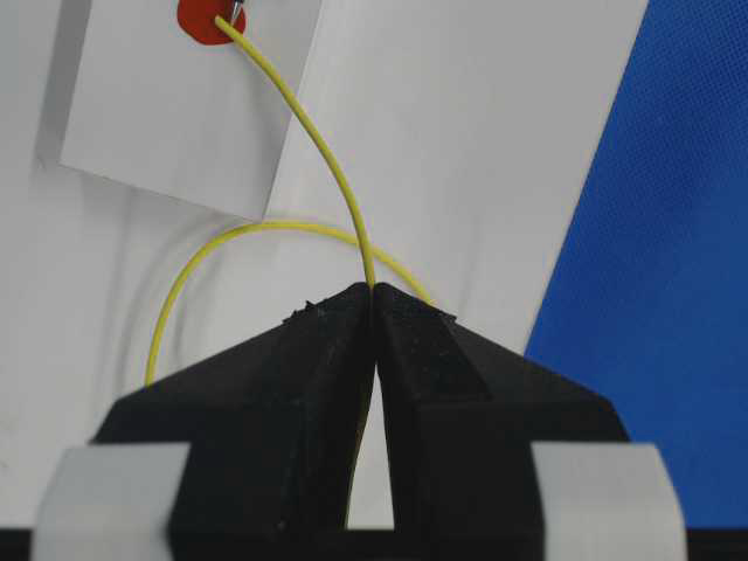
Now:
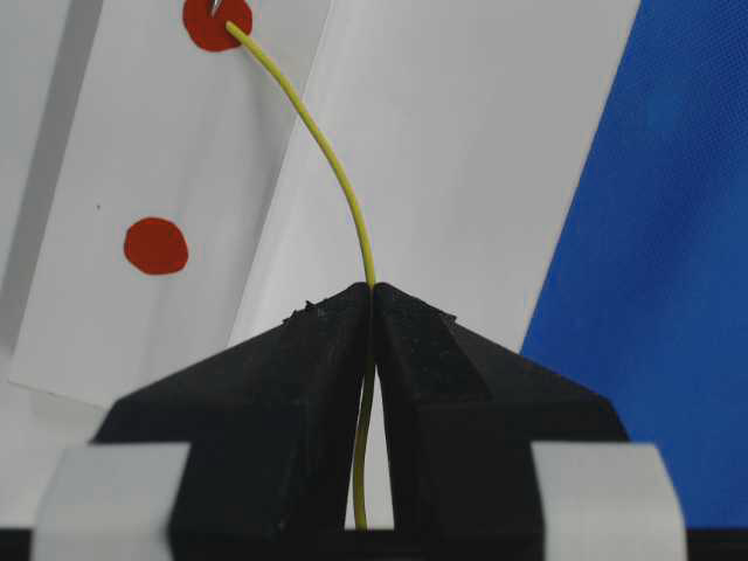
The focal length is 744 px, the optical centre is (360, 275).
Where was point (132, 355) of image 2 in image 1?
[188, 135]
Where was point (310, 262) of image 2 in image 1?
[370, 49]
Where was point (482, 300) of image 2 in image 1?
[552, 94]
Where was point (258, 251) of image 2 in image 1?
[319, 22]
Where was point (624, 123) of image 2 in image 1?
out of view
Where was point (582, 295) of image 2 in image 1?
[659, 91]
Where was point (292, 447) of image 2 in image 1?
on the gripper
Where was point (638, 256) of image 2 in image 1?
[720, 48]
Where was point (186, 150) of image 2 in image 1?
out of view
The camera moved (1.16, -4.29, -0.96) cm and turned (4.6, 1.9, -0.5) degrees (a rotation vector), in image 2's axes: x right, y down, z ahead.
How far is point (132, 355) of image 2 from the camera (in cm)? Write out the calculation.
In image 1: (188, 135)
Lens distortion: small
Without the rotation = (188, 135) rotated by (-4.6, -1.9, 0.5) degrees = (165, 194)
Shift in y = 194 - 355 = -161 px
Pixels from centre = 194 - 275 = -81 px
Depth = (focal length · move down - pixels from centre · move ahead) / shift = (744 · (-4.29) - (-81) · (-0.96)) / (-161) = (-3191.76 - 77.76) / (-161) = -3269.52 / (-161) = 20.3 cm
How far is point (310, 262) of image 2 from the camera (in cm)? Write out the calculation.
In image 1: (370, 49)
Lens distortion: small
Without the rotation = (370, 49) rotated by (-4.6, -1.9, 0.5) degrees = (347, 113)
Shift in y = 113 - 262 = -149 px
Pixels from centre = 113 - 275 = -162 px
Depth = (focal length · move down - pixels from centre · move ahead) / shift = (744 · (-4.29) - (-162) · (-0.96)) / (-149) = (-3191.76 - 155.52) / (-149) = -3347.28 / (-149) = 22.5 cm
